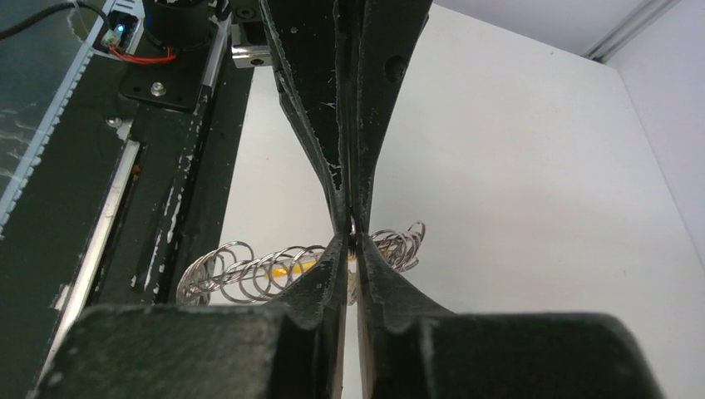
**Estimate the depth separation of the spot at pixel <595, 236> relative to the spot at pixel <154, 282>. Tell me briefly.**
About 20.1 cm further away.

**How far from the camera would you say the spot at pixel <288, 185> is? Tell me briefly.**
Approximately 37.6 cm.

**How far does the camera sit from the spot at pixel <22, 368>? Tell me briefly.**
Somewhere near 24.5 cm.

